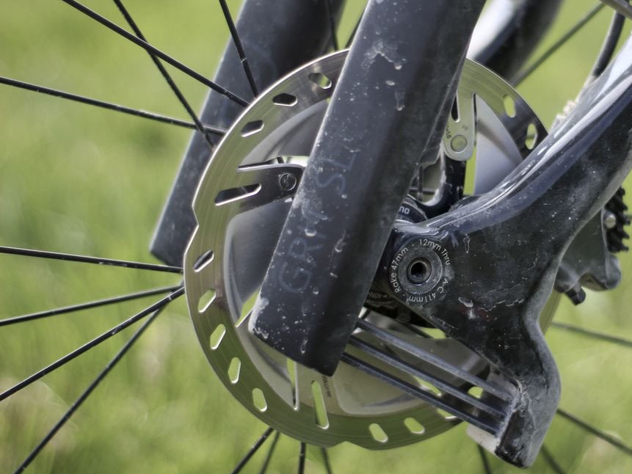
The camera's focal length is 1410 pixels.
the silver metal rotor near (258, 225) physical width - 14.8 cm
